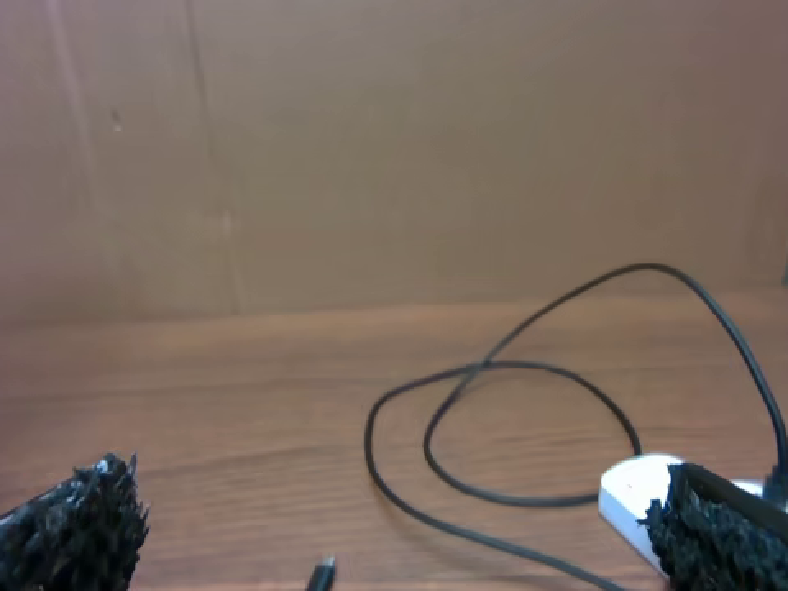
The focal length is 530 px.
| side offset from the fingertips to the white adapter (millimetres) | 138 to the right |
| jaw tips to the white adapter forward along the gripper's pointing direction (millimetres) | 179 |
